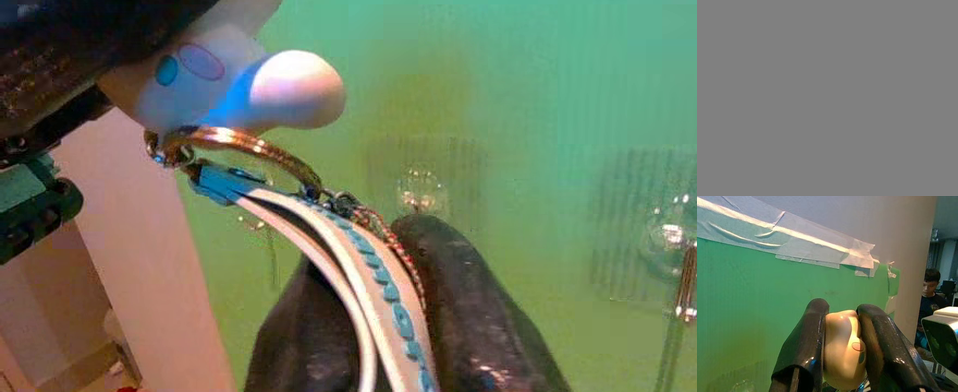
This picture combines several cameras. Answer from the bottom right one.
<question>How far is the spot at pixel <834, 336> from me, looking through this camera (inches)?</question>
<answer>I'd say 3.0 inches.</answer>
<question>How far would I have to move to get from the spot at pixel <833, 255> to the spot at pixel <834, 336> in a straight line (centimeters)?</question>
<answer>About 18.5 centimeters, straight-line.</answer>
